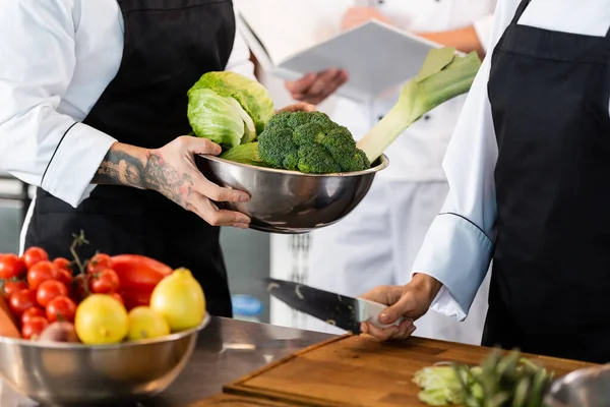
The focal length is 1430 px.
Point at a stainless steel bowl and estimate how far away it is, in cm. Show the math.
Location: (291, 194)
Endpoints: (205, 176), (360, 198)
Span in pixels = √((360 - 205)² + (198 - 176)²) = 157 px
Real span ≈ 21.8 cm
Distance = focal length · real span / span in pixels = 1430 · 21.8 / 157 = 198.6 cm
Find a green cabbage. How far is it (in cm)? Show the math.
Location: (229, 108)
Endpoints: (188, 103), (272, 114)
Span in pixels = √((272 - 188)² + (114 - 103)²) = 85 px
Real span ≈ 12.8 cm
Distance = focal length · real span / span in pixels = 1430 · 12.8 / 85 = 215.3 cm
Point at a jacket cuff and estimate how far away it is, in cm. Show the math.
Location: (454, 263)
Endpoints: (453, 214), (455, 316)
Span in pixels = √((455 - 453)² + (316 - 214)²) = 102 px
Real span ≈ 15.4 cm
Distance = focal length · real span / span in pixels = 1430 · 15.4 / 102 = 215.9 cm
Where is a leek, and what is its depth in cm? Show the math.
Location: (423, 96)
Endpoints: (363, 151), (475, 52)
Span in pixels = √((475 - 363)² + (151 - 52)²) = 149 px
Real span ≈ 23.6 cm
Distance = focal length · real span / span in pixels = 1430 · 23.6 / 149 = 226.5 cm
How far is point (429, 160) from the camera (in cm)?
300.4
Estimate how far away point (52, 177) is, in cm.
216.8
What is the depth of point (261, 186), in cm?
198.0
